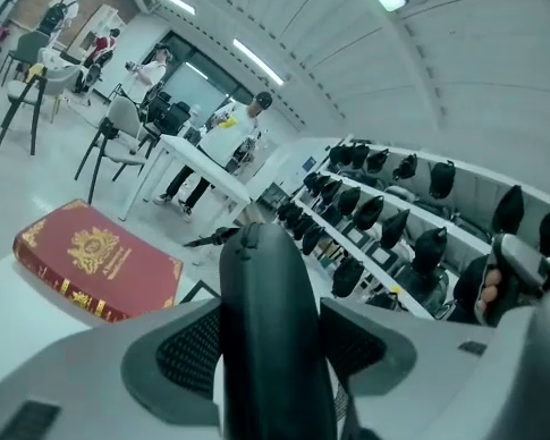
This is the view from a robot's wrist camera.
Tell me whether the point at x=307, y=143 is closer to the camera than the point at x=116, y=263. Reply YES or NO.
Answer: NO.
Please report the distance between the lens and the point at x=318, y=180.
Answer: About 1.64 metres.
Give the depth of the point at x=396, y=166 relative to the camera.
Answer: About 1.27 metres.
